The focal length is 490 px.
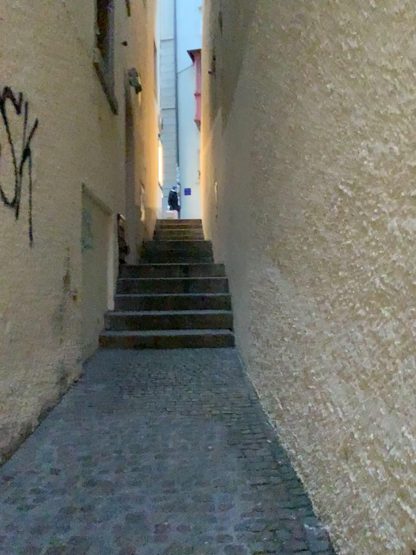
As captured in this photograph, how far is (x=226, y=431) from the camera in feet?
8.47

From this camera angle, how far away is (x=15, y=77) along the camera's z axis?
241cm

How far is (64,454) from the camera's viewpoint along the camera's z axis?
2294mm

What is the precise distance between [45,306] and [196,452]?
137cm

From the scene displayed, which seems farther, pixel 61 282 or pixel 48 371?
pixel 61 282

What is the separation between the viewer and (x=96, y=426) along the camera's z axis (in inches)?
105

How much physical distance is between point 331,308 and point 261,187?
145 centimetres

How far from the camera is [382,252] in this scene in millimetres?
1147

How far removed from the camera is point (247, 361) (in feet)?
12.2

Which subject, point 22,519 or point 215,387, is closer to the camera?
point 22,519

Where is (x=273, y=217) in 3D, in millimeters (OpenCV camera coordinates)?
(327, -300, 2464)

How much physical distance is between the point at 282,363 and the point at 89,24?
12.2 ft

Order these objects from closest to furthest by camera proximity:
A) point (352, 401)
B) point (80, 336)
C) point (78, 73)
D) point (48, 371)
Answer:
point (352, 401) < point (48, 371) < point (78, 73) < point (80, 336)

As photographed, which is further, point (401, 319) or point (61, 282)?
point (61, 282)

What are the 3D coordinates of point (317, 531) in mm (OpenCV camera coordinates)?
(357, 828, 1626)

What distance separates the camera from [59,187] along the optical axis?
3342mm

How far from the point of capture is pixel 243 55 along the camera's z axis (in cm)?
361

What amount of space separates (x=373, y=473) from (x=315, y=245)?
78 cm

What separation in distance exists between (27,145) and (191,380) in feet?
6.49

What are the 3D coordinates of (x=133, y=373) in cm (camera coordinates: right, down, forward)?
(-58, 76, 390)

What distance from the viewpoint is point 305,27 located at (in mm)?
1768

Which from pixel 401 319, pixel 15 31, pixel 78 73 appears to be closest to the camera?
pixel 401 319

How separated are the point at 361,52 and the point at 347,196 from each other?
14.4 inches
